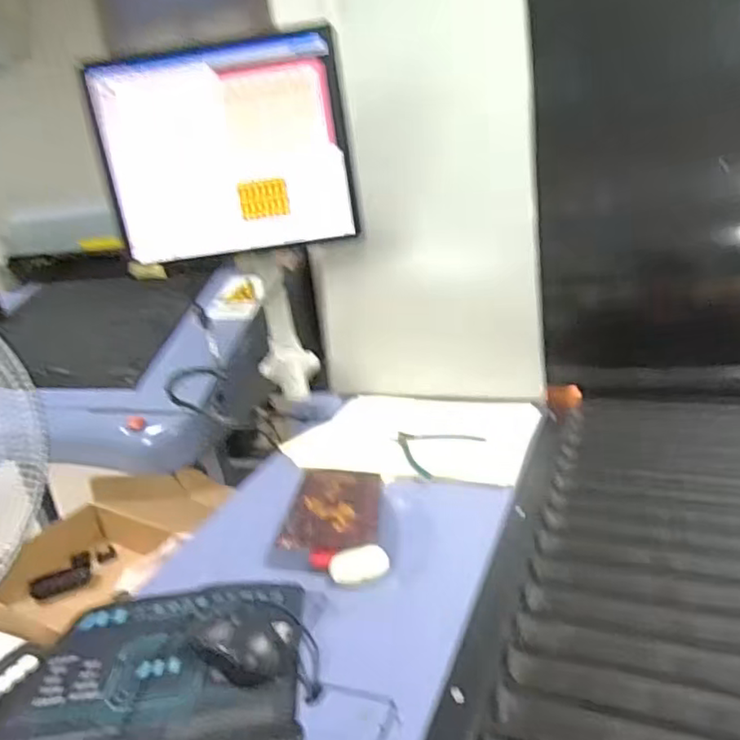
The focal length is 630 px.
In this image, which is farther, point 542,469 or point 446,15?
point 446,15

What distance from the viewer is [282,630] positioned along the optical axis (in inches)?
23.62

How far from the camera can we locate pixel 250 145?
93.9cm

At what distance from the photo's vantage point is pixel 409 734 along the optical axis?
1.591 ft

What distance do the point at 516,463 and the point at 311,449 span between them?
0.302m

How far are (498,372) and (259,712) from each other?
0.651 meters

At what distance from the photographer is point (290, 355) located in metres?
1.069

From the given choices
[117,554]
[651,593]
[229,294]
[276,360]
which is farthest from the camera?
[229,294]

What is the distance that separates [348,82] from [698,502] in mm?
817

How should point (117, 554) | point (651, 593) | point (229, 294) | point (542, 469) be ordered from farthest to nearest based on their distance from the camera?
point (229, 294)
point (117, 554)
point (542, 469)
point (651, 593)

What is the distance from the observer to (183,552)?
793mm

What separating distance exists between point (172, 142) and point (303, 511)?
0.571m

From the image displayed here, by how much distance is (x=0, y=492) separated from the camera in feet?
2.949

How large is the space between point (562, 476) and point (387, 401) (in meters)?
0.360

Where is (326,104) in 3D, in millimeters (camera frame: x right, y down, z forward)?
(-62, -381, 911)

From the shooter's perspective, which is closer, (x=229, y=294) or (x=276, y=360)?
(x=276, y=360)

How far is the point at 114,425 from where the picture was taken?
70.52 inches

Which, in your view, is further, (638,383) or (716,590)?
(638,383)

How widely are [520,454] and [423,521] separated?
7.52 inches

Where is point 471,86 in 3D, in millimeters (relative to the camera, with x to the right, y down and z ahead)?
(161, -449, 1011)

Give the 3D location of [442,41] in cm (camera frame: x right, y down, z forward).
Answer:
(11.9, -54.0, 104.6)

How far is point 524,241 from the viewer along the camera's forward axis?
3.203ft

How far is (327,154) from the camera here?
3.060ft
